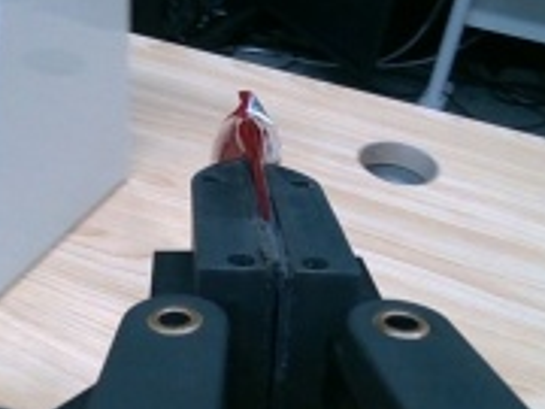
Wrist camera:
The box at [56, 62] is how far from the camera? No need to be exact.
Its depth is about 276 mm.
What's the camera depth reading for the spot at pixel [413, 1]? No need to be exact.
It's 1830 mm away.
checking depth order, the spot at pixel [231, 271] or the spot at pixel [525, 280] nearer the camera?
The spot at pixel [231, 271], I think.
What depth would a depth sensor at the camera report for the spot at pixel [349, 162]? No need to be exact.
Looks like 420 mm.
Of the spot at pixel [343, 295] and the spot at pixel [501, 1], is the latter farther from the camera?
Yes
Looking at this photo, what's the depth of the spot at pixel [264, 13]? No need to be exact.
Roughly 1923 mm.
